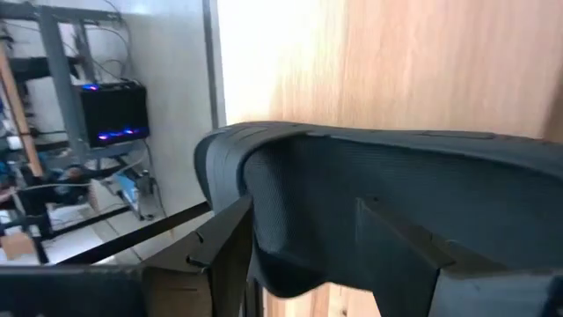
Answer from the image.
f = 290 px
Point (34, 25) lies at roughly 218.6 cm from the camera.
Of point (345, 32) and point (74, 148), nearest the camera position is point (345, 32).
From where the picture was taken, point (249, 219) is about 8.9 cm away.
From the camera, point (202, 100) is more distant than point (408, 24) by 178.7 cm.
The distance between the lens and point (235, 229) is 7.5 cm.
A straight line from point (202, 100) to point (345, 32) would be 188.7 cm long.
